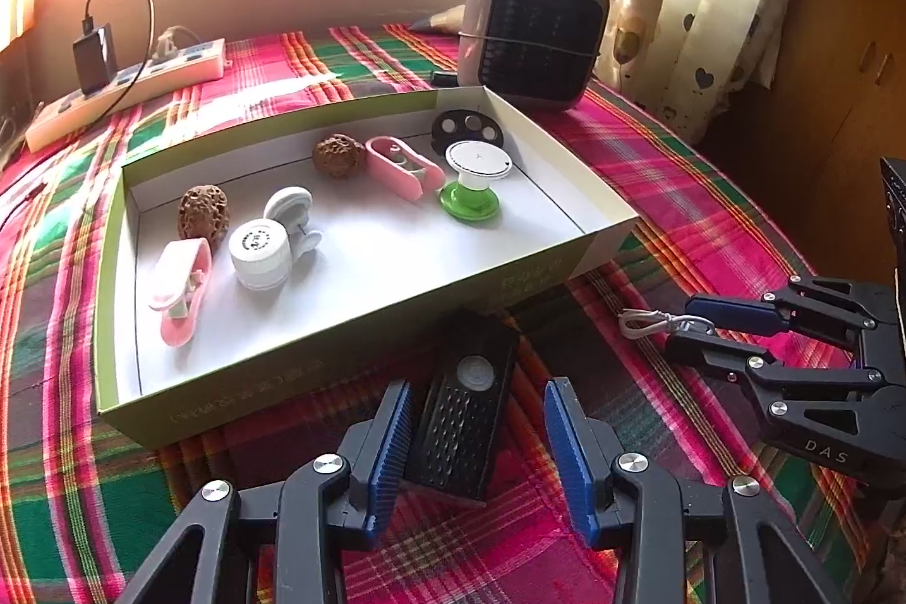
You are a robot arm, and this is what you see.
distant one of the green-footed spool near column 475, row 175, the shallow box near column 361, row 360: The green-footed spool.
nearest pick (the plaid-covered table near column 699, row 215, the black grater near column 462, row 421): The black grater.
the black grater near column 462, row 421 width: 1.0 inches.
the black disc near column 467, row 129 vs the white jar near column 261, row 261 closest: The white jar.
